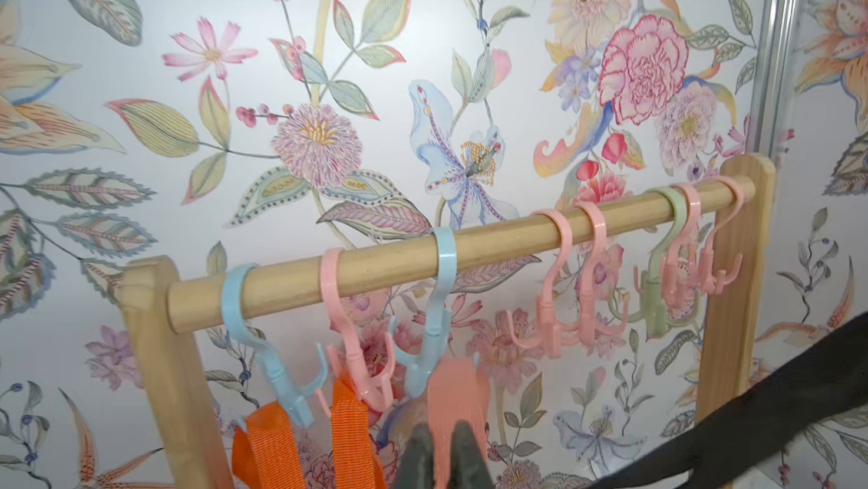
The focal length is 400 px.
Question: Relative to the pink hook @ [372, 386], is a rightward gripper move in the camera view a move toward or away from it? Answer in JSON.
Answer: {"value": "away from"}

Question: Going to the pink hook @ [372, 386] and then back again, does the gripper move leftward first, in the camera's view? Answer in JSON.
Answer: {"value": "yes"}

